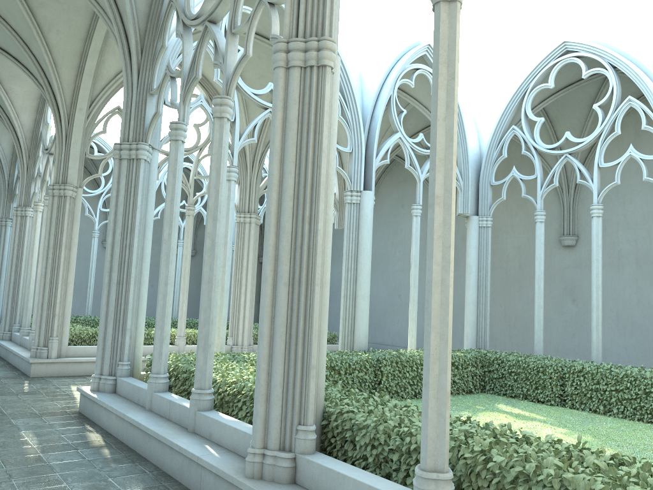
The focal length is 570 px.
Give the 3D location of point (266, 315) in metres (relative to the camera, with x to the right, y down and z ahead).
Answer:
(-0.50, 0.59, 4.71)

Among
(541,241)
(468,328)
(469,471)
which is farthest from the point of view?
(468,328)

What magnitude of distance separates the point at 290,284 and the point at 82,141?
31.9 feet

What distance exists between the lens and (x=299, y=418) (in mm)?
4594

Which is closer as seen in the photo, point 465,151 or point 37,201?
point 465,151

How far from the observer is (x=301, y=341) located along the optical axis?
4647 millimetres

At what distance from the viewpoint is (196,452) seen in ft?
17.3

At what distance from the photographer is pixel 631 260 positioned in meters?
14.9

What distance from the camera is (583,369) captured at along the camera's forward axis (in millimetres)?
10395

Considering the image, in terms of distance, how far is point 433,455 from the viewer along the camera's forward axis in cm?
346

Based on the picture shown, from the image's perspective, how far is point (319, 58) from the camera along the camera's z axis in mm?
4867

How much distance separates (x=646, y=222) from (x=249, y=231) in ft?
34.1

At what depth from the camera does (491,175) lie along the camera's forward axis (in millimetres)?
13701

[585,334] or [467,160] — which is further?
[585,334]

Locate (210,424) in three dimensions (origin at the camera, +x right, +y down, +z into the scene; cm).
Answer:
(-117, 182, 573)

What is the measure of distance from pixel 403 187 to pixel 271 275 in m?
17.8

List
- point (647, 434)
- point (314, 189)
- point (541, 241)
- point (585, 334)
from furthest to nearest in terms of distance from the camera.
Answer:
point (585, 334)
point (541, 241)
point (647, 434)
point (314, 189)

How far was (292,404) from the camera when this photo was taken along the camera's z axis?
461 cm

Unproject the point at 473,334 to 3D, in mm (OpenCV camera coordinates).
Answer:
(3470, 2100, 13350)

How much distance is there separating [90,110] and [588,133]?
42.0ft

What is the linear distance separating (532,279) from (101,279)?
1798 cm

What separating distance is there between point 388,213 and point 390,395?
13020 mm

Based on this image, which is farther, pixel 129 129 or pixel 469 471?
pixel 129 129
